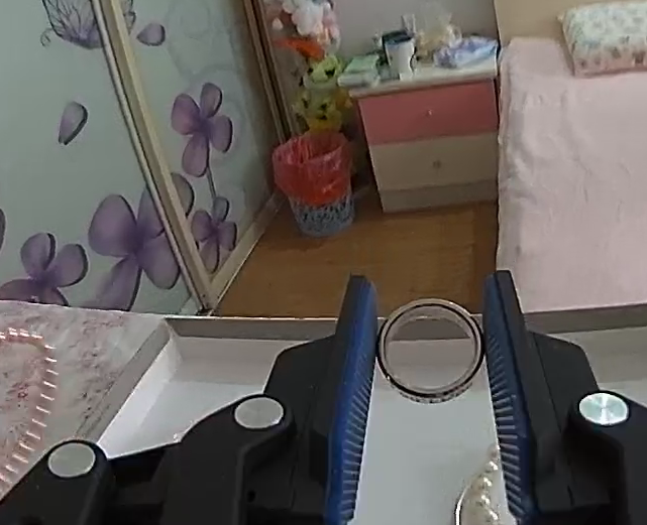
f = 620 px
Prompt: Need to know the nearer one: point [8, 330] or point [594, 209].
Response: Point [8, 330]

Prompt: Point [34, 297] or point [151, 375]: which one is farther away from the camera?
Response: Point [34, 297]

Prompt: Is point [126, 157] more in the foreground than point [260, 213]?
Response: Yes

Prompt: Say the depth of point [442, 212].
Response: About 2.04m

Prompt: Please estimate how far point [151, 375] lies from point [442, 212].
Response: About 1.74m

